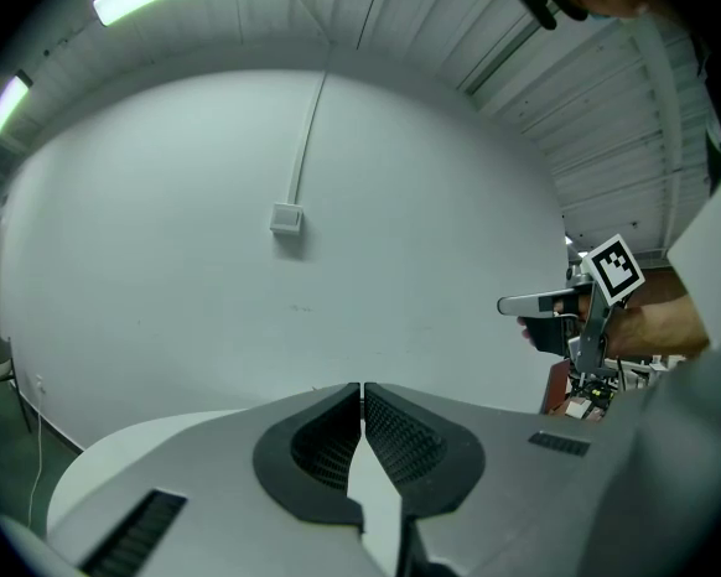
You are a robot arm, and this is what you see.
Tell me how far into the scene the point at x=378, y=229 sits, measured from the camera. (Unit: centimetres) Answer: 62.3 centimetres
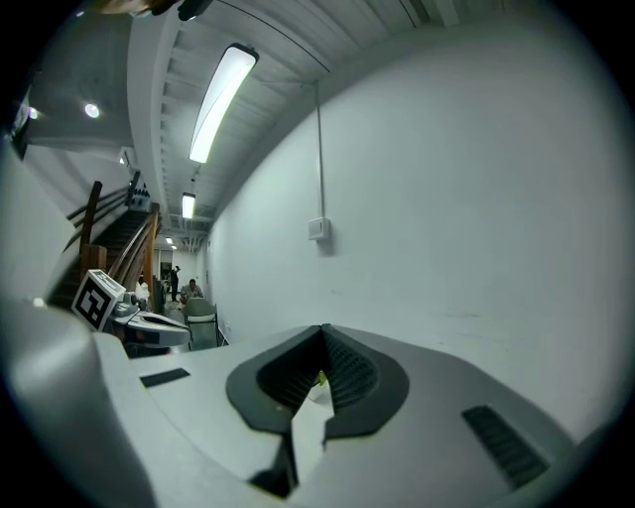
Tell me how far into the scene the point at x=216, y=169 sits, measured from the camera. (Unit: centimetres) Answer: 172.2 centimetres
